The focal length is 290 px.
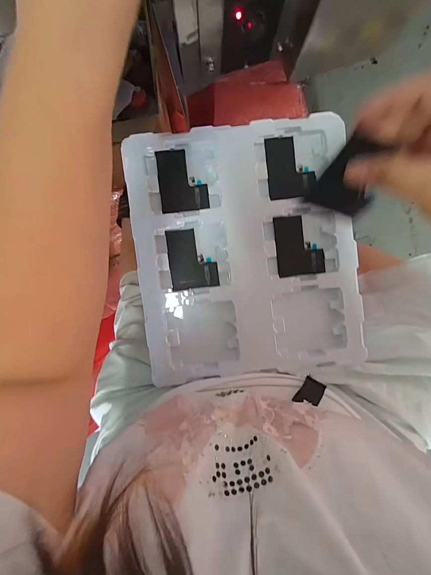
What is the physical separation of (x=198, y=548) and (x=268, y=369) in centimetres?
25.0

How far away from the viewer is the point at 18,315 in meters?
0.148

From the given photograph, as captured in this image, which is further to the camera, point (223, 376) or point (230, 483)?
point (223, 376)

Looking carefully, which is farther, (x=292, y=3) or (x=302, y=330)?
(x=302, y=330)

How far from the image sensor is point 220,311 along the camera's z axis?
0.372 metres

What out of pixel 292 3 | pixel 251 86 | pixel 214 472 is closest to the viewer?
pixel 214 472

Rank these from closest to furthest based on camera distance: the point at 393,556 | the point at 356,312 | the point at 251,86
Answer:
the point at 393,556
the point at 356,312
the point at 251,86

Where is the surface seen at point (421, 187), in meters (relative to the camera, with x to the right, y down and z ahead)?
(0.131, -0.063, 0.183)

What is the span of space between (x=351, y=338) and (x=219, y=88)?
0.816 metres

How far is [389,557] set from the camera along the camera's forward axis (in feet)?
0.418

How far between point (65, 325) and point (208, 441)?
0.114 meters

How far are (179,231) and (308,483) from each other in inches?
11.54

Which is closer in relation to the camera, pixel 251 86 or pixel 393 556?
pixel 393 556

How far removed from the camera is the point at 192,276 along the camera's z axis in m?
0.372

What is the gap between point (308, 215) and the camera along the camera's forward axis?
0.370m

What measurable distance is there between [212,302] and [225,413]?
0.592 ft

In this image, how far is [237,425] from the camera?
20.4 centimetres

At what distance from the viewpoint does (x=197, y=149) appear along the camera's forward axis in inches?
14.20

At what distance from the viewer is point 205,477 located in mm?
167

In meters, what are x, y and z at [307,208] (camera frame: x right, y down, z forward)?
(0.118, -0.101, 0.369)

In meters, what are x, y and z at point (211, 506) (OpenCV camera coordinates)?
(-0.002, 0.119, 0.156)

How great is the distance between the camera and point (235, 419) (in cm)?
20.6

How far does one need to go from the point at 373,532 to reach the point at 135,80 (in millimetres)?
827
